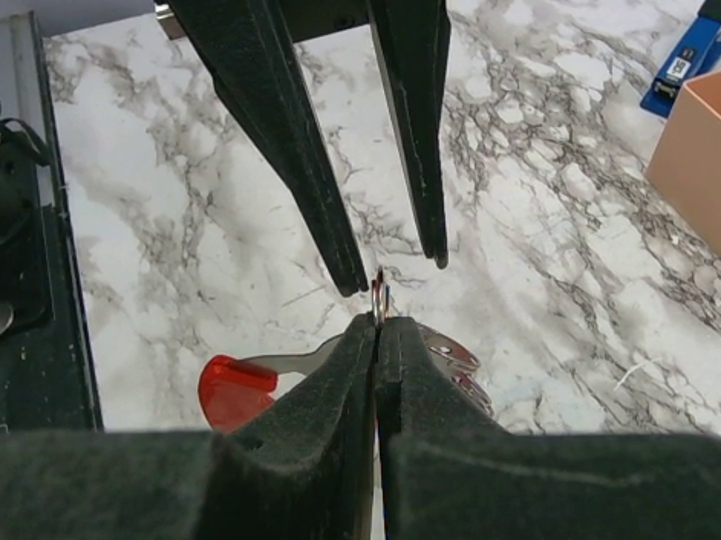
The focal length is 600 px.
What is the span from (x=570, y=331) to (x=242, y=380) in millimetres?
265

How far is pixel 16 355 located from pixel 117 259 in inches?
3.44

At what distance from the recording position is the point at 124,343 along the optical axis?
401mm

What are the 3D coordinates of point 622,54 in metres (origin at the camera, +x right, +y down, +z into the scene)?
(0.246, -0.203, 0.540)

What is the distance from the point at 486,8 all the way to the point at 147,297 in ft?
1.41

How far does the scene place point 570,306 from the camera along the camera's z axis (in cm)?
39.1

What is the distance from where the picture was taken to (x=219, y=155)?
49.5cm

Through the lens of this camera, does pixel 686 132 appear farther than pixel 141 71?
No

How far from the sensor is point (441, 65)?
0.424 ft

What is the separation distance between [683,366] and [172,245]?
35.4 cm

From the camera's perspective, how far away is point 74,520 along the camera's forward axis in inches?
1.29

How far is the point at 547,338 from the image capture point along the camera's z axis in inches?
14.91

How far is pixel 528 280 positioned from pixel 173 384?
239 mm

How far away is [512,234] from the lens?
428 mm

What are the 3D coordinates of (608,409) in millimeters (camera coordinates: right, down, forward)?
(147, 83, 349)

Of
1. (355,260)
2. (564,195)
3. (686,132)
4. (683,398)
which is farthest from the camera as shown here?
(564,195)

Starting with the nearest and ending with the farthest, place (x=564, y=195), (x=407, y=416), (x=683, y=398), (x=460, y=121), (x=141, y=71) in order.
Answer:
(x=407, y=416), (x=683, y=398), (x=564, y=195), (x=460, y=121), (x=141, y=71)

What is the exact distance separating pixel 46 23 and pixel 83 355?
42.5 cm

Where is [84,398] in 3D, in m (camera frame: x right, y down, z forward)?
(-0.167, 0.078, 0.381)

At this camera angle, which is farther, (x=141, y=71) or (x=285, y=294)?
(x=141, y=71)

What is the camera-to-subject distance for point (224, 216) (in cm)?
45.7

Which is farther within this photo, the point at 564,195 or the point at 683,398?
the point at 564,195

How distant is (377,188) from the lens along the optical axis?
0.46 metres
